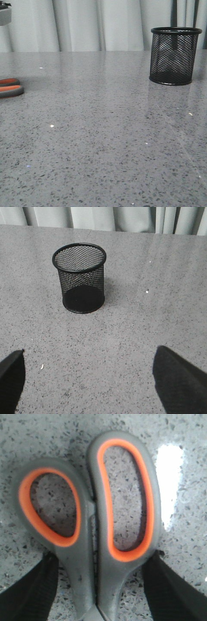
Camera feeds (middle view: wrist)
<question>How much is the width of the bucket seen at (80, 278)?</question>
<answer>76 mm</answer>
<question>From end to end, how long is the bucket seen at (80, 278)?</question>
<answer>124 mm</answer>
